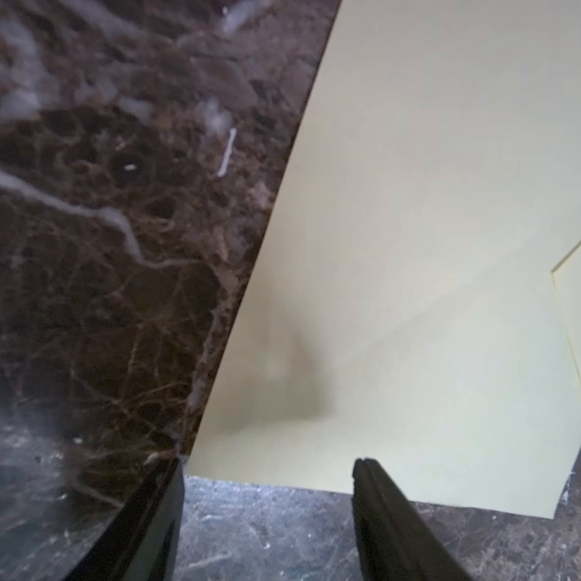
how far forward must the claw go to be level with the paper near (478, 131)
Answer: 6.0 centimeters
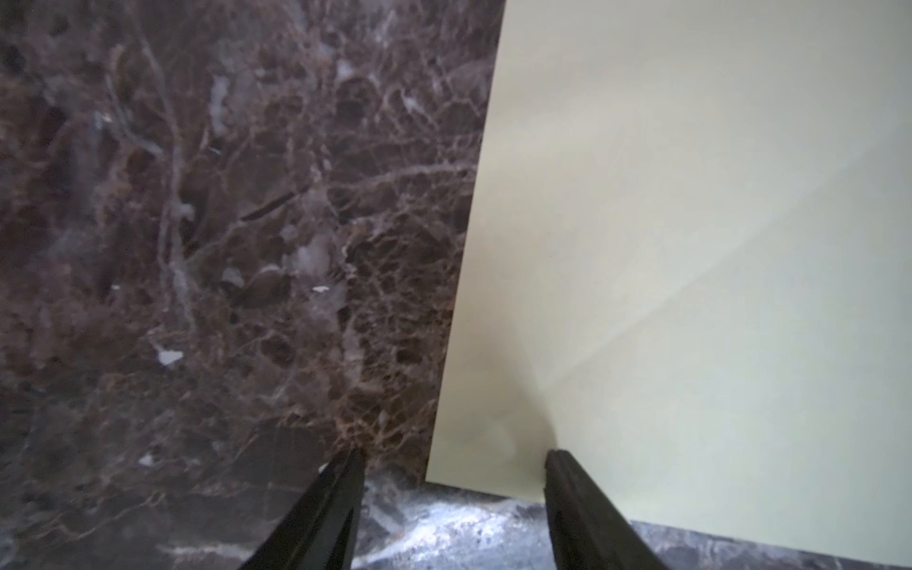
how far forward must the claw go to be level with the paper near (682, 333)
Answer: 1.8 centimeters
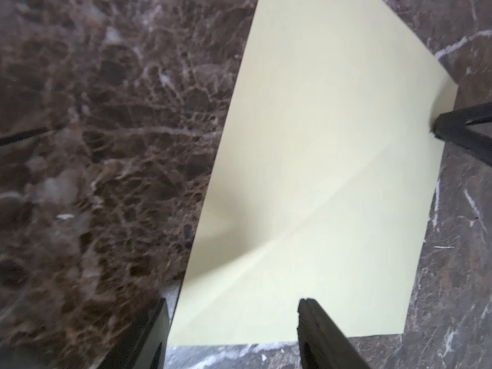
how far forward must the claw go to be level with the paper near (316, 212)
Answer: 5.1 centimeters
